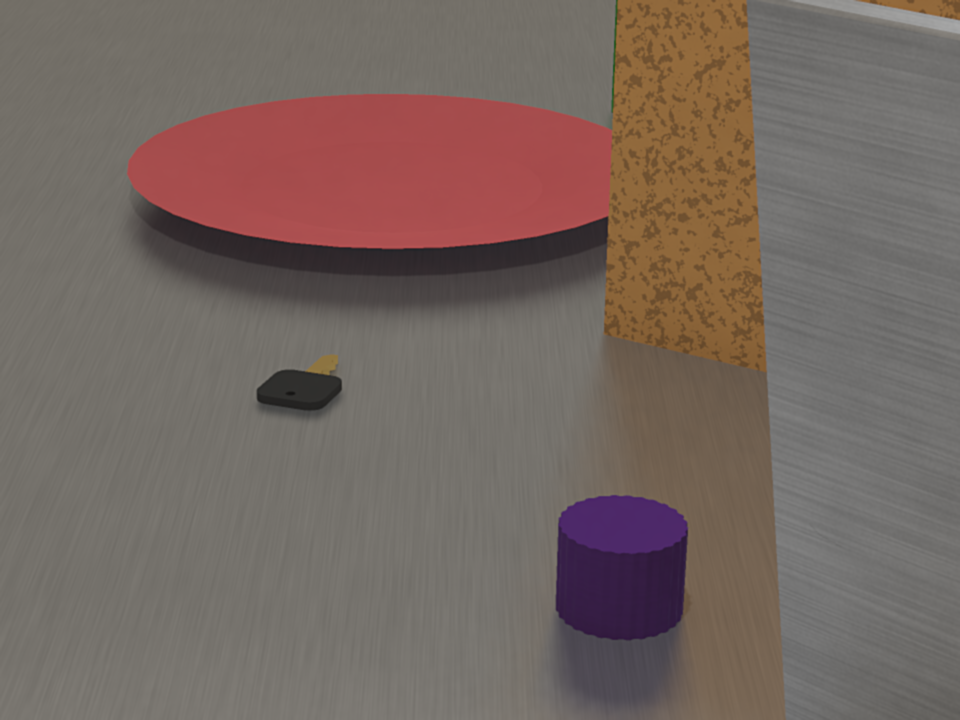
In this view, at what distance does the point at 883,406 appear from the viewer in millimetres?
480

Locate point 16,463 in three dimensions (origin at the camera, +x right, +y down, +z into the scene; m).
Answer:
(-0.165, 0.037, 0.738)

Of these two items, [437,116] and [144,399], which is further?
[437,116]

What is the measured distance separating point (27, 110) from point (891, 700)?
771 millimetres

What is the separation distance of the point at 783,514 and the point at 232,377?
343mm

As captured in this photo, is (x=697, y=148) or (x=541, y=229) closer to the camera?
(x=697, y=148)

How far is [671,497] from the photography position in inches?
28.42

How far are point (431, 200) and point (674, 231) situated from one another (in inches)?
8.35

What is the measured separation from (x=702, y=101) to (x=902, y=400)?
34.8 cm

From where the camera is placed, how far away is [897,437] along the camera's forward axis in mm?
481

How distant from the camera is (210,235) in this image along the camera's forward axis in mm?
973

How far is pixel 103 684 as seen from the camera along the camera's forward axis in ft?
1.972

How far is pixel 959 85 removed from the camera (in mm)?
425

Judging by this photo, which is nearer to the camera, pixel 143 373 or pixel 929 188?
pixel 929 188

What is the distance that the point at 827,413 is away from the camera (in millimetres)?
493

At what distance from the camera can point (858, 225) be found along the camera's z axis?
1.510ft

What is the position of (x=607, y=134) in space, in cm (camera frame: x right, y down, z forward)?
(6.7, -11.8, 108.8)
